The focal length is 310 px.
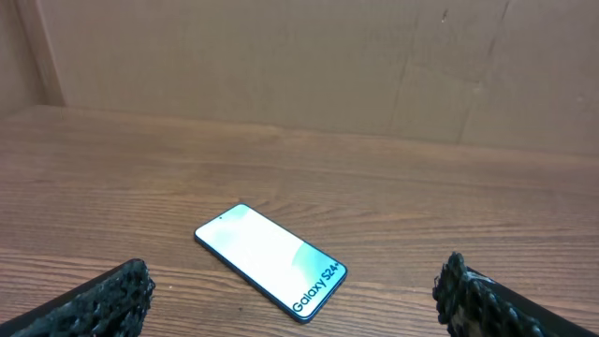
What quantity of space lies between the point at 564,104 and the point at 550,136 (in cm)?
6.6

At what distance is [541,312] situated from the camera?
6.3 cm

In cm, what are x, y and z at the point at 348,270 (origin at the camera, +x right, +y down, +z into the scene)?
(4.9, 10.3, 31.1)

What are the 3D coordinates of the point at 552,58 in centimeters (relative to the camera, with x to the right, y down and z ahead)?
(45.4, -19.9, 54.2)

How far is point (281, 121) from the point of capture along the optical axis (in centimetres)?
62.3

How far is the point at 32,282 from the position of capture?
0.890ft

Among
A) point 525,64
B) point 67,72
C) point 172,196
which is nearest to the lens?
point 172,196

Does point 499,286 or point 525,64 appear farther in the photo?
point 525,64

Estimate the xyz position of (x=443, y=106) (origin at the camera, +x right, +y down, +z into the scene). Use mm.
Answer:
(279, -123, 593)

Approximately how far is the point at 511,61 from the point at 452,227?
368mm

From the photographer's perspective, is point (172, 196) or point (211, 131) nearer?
point (172, 196)

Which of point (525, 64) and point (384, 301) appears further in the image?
point (525, 64)

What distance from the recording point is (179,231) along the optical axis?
34.1cm

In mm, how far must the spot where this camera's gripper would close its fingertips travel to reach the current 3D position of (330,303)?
204

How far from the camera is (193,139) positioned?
54.4 cm

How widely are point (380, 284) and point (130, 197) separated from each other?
320 mm

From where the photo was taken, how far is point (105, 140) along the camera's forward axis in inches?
20.27

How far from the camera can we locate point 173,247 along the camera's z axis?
32.0 cm

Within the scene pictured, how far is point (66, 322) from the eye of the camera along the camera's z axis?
63 mm

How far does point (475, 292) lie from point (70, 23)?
731 mm

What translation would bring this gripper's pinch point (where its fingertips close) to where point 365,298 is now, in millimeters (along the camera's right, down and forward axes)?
(62, 87, 189)

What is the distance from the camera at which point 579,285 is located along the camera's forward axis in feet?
1.048

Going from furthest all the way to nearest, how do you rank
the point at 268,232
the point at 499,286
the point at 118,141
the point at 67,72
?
1. the point at 67,72
2. the point at 118,141
3. the point at 268,232
4. the point at 499,286

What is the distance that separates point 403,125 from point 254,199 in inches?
14.51

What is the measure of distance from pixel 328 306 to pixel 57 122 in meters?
0.600

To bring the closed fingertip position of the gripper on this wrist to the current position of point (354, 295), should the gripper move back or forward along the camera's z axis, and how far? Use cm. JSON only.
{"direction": "forward", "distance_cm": 19.1}

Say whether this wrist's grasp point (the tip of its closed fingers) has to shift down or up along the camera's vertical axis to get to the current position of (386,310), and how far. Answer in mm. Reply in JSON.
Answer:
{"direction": "down", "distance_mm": 95}
